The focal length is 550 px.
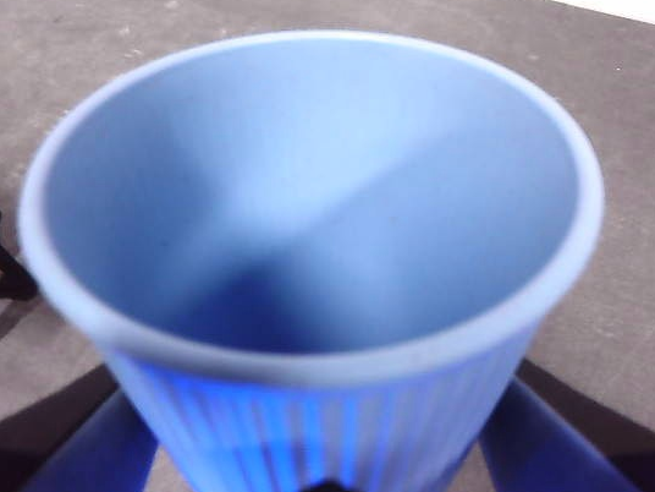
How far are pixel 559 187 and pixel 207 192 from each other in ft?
0.221

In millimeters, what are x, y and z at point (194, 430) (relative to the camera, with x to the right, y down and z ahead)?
(-16, 22, 68)

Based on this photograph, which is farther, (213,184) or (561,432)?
(213,184)

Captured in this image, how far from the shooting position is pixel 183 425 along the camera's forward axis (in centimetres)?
6.8

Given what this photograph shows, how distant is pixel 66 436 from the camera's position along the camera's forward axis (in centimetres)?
8.2

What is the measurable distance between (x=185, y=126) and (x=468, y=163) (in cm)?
5.4

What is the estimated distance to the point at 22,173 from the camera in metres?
0.444

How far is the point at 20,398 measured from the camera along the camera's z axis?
335mm

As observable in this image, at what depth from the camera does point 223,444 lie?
6.8cm

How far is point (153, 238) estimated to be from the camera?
105mm

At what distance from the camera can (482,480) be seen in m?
0.323

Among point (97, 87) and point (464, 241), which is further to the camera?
point (97, 87)

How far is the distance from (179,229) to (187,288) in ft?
0.046

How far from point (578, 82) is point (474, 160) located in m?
0.530

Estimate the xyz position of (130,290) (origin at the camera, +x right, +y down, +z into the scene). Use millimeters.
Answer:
(-36, 8, 99)

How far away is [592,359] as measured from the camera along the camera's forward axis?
372mm

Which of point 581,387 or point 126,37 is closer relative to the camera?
point 581,387
